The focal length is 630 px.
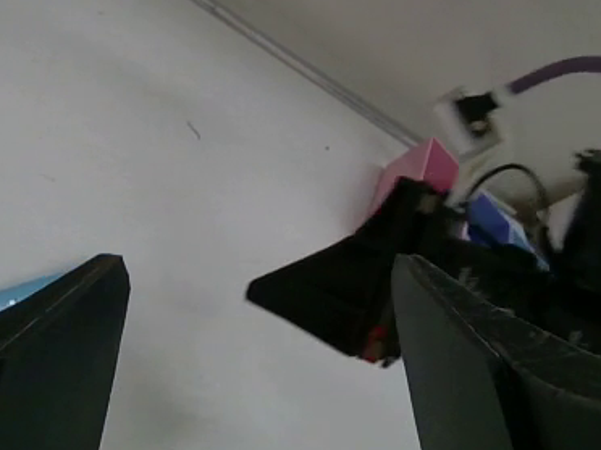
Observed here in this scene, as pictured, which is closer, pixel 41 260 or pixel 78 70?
pixel 41 260

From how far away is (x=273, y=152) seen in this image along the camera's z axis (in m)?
0.607

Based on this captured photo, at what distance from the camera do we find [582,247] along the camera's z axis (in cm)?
29.1

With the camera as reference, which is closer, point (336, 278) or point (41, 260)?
point (336, 278)

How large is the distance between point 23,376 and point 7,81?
0.394 metres

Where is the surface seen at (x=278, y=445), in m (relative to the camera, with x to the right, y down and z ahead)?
(-0.016, 0.157, 0.455)

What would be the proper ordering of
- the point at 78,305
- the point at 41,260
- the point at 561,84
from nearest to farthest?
the point at 78,305, the point at 41,260, the point at 561,84

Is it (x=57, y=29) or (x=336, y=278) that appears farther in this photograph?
(x=57, y=29)

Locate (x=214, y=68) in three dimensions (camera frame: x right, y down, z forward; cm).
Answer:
(-8.3, -15.1, 59.9)

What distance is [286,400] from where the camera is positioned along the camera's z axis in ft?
1.570

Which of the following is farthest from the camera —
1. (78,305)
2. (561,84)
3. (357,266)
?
(561,84)

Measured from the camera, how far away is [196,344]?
0.443 meters

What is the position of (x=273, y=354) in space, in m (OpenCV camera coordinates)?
(-0.021, 0.099, 0.491)

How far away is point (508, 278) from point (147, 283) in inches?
9.48

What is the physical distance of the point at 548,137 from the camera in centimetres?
88.2

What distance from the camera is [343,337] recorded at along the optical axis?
1.114ft

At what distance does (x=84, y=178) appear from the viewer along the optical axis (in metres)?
0.437

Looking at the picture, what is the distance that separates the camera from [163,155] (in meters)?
0.502

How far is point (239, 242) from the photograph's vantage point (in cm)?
51.9

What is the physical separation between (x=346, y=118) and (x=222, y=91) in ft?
0.636

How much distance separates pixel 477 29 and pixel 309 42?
0.194 meters

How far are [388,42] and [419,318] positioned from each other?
0.663m

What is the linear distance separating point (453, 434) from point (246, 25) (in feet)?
2.112
